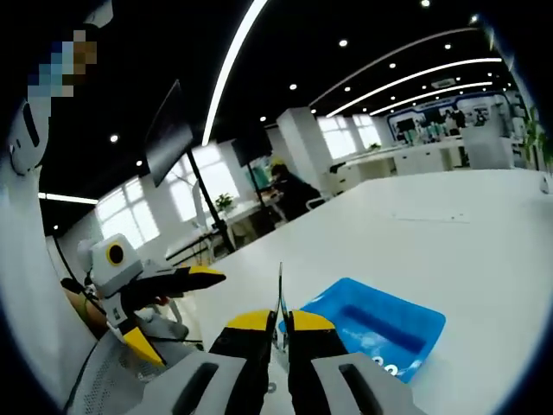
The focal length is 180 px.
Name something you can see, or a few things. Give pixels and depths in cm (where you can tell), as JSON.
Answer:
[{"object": "container", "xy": [371, 324], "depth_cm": 19.5}, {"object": "tweezers", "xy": [281, 298]}]

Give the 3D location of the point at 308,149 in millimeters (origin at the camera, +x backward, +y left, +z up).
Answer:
(-3915, -684, 1686)

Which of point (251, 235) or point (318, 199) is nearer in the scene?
point (318, 199)

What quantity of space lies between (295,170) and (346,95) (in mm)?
2624

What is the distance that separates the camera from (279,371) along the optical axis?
0.183 meters

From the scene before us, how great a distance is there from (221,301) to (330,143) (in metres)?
5.502

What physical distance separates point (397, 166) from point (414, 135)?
10.242ft

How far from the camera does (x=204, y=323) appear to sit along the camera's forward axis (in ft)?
1.101

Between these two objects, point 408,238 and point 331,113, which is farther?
point 331,113

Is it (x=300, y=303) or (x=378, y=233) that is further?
(x=378, y=233)

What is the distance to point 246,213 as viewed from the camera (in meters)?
2.143

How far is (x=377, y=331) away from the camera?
181 millimetres

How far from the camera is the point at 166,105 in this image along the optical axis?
63.4 centimetres

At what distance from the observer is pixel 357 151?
5.376 metres

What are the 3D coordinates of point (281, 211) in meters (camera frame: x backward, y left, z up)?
(-2.387, -0.028, 0.146)

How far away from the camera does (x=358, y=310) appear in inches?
8.99

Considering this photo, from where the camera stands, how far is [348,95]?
383.1 cm

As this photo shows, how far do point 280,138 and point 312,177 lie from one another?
1.580 m
